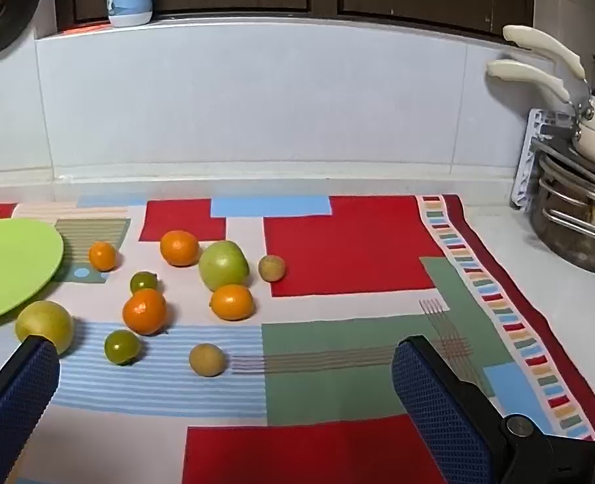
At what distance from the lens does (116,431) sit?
24.3cm

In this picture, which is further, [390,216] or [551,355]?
[390,216]

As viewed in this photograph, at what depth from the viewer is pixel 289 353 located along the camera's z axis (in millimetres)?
331

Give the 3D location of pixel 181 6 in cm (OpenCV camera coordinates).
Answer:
(-14.9, -32.4, 47.6)

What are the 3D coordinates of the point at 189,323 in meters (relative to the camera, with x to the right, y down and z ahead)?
(-0.095, 0.074, 0.352)

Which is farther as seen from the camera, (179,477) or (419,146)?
(419,146)

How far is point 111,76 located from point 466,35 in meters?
0.525

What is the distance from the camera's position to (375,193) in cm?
57.1

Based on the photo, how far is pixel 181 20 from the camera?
1.483 ft

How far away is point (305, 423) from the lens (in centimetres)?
27.1

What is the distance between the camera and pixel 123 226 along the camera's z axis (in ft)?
1.579

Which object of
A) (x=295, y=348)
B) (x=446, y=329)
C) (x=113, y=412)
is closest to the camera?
(x=113, y=412)

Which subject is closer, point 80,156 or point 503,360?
point 503,360

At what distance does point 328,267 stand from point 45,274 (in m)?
0.301

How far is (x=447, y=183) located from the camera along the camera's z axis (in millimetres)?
582

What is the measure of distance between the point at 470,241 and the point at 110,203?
48.7 cm

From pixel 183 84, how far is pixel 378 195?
306mm

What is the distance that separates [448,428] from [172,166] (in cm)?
51.1

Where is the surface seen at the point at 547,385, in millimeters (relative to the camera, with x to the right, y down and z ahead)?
(231, 129, 301)

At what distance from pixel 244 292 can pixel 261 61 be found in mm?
295

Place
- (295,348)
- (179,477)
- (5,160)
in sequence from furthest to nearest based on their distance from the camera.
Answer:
(5,160) > (295,348) > (179,477)

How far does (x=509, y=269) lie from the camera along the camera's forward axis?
0.462m

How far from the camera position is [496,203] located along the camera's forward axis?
61.5 centimetres
